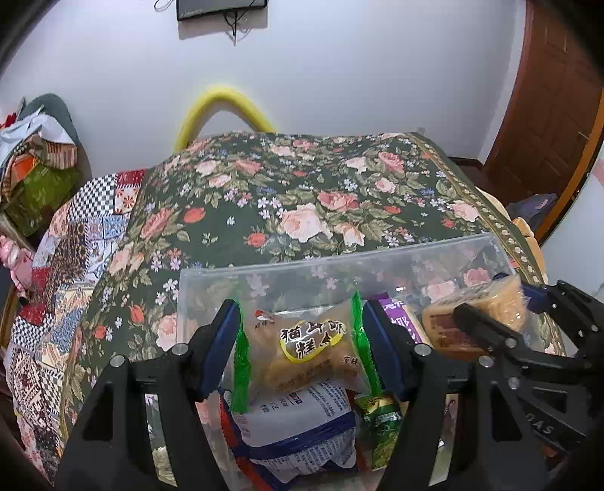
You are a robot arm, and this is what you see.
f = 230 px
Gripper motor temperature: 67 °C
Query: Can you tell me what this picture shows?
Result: A black gripper reaches toward a clear plastic bin of packaged snacks, in front of a dark floral cloth in a room with pale walls and a brown door.
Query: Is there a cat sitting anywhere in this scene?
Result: No, there isn't.
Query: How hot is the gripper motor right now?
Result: 67 °C
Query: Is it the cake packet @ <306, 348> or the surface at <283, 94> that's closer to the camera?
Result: cake packet @ <306, 348>
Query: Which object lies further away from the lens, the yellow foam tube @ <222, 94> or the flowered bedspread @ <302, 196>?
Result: yellow foam tube
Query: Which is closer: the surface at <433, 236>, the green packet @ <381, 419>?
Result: green packet @ <381, 419>
